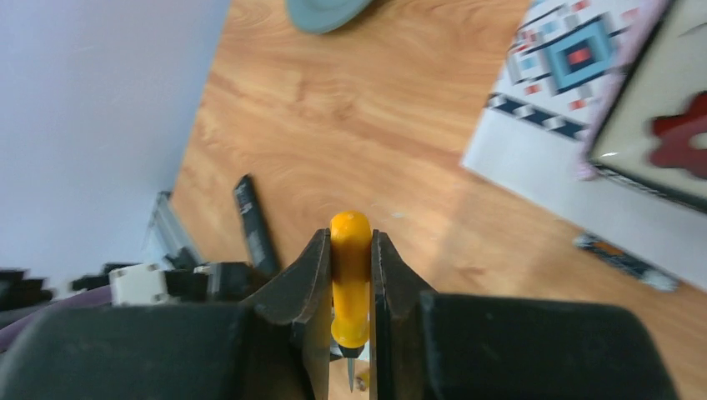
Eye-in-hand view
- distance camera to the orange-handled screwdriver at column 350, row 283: 5.5 inches
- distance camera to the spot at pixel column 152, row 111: 25.7 inches
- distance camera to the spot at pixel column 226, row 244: 19.4 inches
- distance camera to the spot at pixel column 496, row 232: 8.9 inches
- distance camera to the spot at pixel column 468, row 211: 9.5 inches
